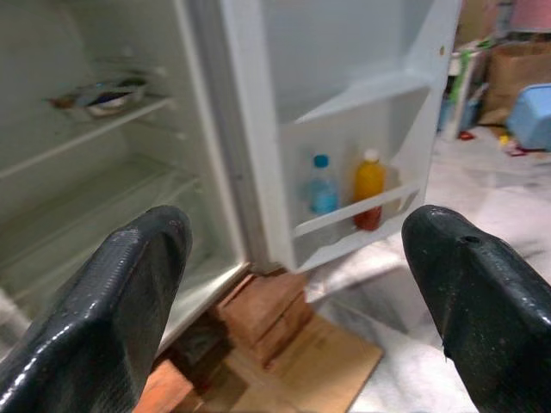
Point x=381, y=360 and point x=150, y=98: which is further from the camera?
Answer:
point x=381, y=360
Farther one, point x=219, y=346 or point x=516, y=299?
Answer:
point x=219, y=346
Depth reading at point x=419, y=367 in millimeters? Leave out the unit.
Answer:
822
